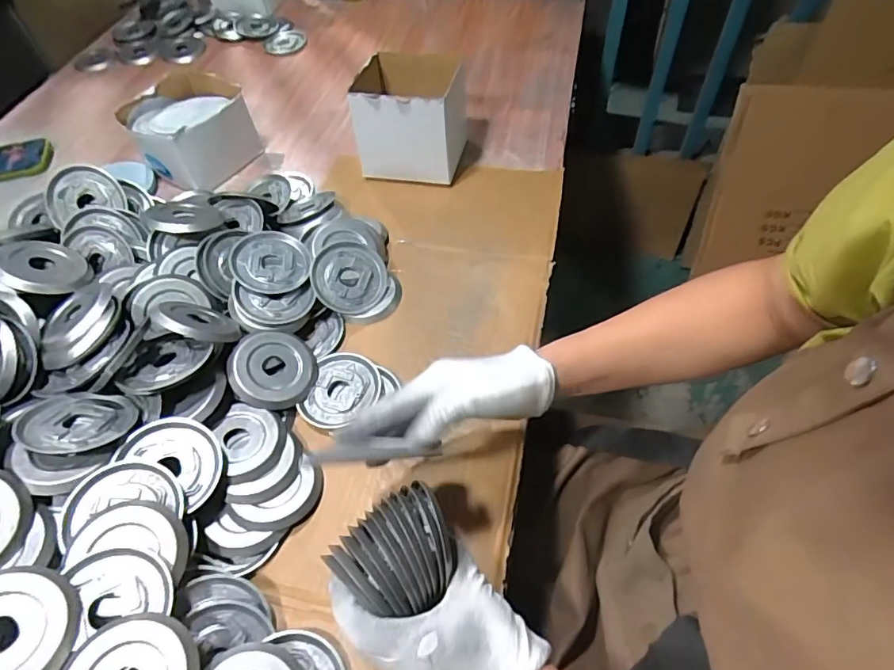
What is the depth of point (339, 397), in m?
0.508
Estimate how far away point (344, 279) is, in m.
0.576
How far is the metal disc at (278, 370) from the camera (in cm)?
51.0
